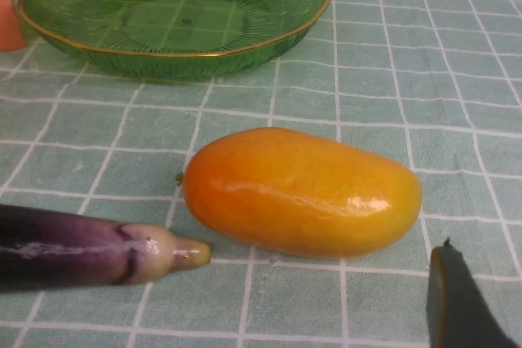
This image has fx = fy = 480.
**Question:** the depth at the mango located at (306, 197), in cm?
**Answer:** 21.1 cm

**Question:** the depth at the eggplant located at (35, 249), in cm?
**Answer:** 18.5 cm

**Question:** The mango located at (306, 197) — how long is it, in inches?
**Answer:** 4.4 in

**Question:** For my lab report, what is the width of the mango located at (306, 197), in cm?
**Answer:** 5.9 cm

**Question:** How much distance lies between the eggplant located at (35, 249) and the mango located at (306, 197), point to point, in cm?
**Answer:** 10.8 cm

